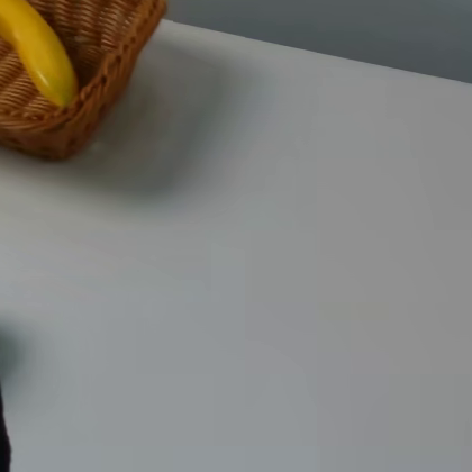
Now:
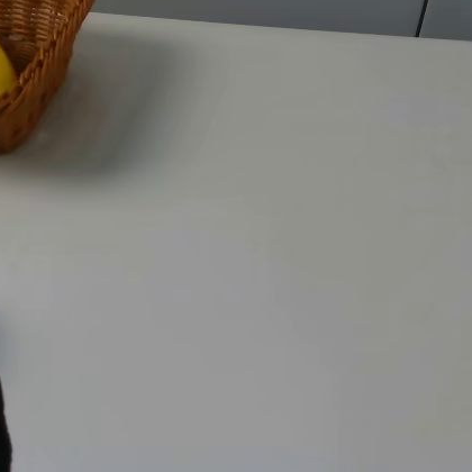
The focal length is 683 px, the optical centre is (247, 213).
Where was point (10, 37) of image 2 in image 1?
[75, 38]
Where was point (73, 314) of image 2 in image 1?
[106, 340]
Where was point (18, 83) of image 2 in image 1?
[79, 98]
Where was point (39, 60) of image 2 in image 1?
[103, 75]
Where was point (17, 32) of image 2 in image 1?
[83, 34]
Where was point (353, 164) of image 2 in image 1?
[403, 214]
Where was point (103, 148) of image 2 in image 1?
[154, 166]
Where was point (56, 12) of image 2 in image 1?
[124, 20]
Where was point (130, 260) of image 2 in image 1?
[169, 289]
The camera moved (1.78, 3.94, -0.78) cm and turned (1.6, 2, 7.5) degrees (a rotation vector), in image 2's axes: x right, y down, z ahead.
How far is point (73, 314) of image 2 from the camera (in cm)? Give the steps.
Match in image 1: (106, 340)
Lens distortion: small
With the camera's turn undone = (106, 340) rotated by (-1.6, -2, -7.5) degrees = (99, 380)
Disparity in y = 380 − 314 = 66 px
Pixels from centre = 380 − 213 = 167 px
Depth = (focal length × move down − pixels from centre × move ahead) ÷ disparity = (683 × 3.94 − 167 × (-0.78)) ÷ 66 = (2691.02 − (-130.26)) ÷ 66 = 2821.28 ÷ 66 = 42.7 cm
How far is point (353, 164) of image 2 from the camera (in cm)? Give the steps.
Match in image 1: (403, 214)
Lens distortion: small
With the camera's turn undone = (403, 214) rotated by (-1.6, -2, -7.5) degrees = (378, 214)
Disparity in y = 214 − 164 = 50 px
Pixels from centre = 214 − 213 = 1 px
Depth = (focal length × move down − pixels from centre × move ahead) ÷ disparity = (683 × 3.94 − 1 × (-0.78)) ÷ 50 = (2691.02 − (-0.78)) ÷ 50 = 2691.8 ÷ 50 = 53.8 cm
